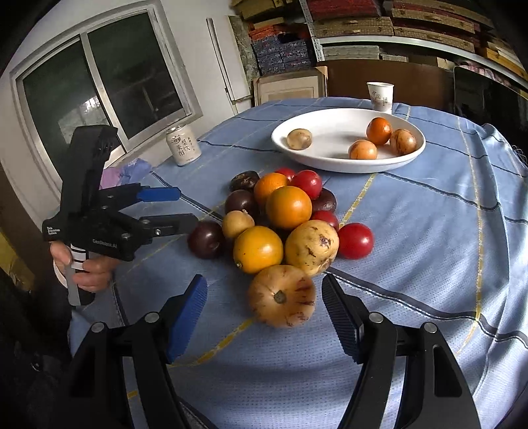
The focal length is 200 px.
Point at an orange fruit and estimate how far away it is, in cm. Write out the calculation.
Location: (288, 207)
Edges: (268, 219), (307, 195)
Size in the image = √((307 - 268)² + (219 - 195)²) = 46 px
Physical size ≈ 3.7 cm
Depth = focal length × physical size / size in the image = 200 × 3.7 / 46 = 16.1 cm
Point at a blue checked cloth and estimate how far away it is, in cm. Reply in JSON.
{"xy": [439, 234], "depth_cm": 14.8}
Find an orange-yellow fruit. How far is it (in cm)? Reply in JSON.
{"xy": [378, 130], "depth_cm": 25.2}
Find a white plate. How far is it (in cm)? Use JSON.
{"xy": [336, 128], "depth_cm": 35.7}
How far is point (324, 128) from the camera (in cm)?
36.7
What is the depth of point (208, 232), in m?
0.188
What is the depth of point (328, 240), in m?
0.136
